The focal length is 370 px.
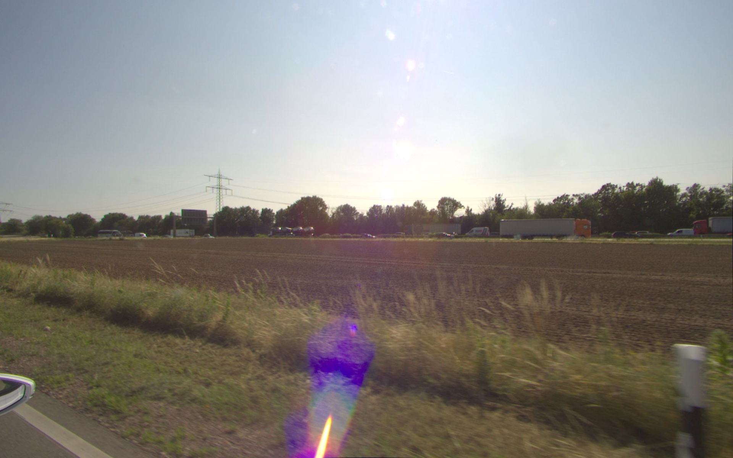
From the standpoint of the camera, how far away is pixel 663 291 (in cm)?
1460

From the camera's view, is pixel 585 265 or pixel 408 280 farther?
pixel 585 265

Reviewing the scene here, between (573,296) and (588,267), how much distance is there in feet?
46.8

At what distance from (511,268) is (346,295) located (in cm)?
1425

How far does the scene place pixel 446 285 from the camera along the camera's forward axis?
1586 cm

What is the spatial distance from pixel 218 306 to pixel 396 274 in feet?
44.6

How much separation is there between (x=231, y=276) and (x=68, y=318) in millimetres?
10157

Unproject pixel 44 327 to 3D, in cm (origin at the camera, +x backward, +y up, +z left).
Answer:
(-680, -160, 585)

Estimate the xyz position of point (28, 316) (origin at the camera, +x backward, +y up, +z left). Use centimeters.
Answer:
(-750, -154, 678)

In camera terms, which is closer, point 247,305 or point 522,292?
point 247,305

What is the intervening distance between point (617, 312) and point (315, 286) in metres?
10.1

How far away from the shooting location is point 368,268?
76.0 ft

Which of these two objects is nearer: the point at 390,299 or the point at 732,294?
the point at 390,299

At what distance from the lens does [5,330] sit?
624cm

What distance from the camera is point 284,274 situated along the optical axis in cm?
1912

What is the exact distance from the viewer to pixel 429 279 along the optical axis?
1784 centimetres

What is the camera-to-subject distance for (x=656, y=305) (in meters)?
11.7

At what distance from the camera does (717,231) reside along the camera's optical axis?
74.7 metres

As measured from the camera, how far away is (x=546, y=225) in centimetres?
7441

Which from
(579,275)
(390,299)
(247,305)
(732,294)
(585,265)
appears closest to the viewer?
(247,305)

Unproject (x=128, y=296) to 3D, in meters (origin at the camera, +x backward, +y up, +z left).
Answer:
(-7.66, -1.19, 4.87)

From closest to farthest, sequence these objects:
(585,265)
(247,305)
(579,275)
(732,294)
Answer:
(247,305) < (732,294) < (579,275) < (585,265)

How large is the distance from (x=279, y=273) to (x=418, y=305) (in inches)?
398
